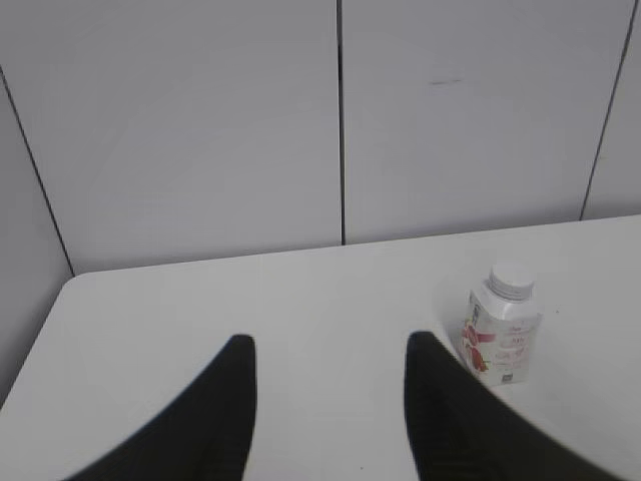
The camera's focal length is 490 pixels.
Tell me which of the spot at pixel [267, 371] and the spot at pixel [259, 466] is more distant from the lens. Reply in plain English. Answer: That's the spot at pixel [267, 371].
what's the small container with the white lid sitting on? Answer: a white table or surface
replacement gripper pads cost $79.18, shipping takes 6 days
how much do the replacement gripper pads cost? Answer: the replacement gripper pads cost $79.18.
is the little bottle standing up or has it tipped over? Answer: it's standing upright.
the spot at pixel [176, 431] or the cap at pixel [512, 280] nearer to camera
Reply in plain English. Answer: Should be the spot at pixel [176, 431].
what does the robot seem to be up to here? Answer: probably reaching for the bottle
